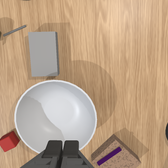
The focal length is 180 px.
**Need depth of the box at (118, 158) from the camera. [centimetres] Number only.**
36.8

**I'm wondering how far the cube at (9, 141) is from the spot at pixel (98, 71). [centimetres] Number only.**
22.4

**Estimate how far from the lens the bowl at (55, 115) is. [centimetres] Number only.**
37.1

**I want to know how far the cube at (9, 141) is from the camera. [centimetres] Number only.**
35.8

**Quick one: depth of the block at (44, 53) (centimetres)? Number only.**
32.2

**What's the difference between how far the spot at pixel (125, 145) is and how far the spot at pixel (144, 7) is from the camera (centimetres)? Number only.**
5.0

**Estimate the camera's range to the spot at pixel (57, 134). [centimetres] Number only.**
37.2

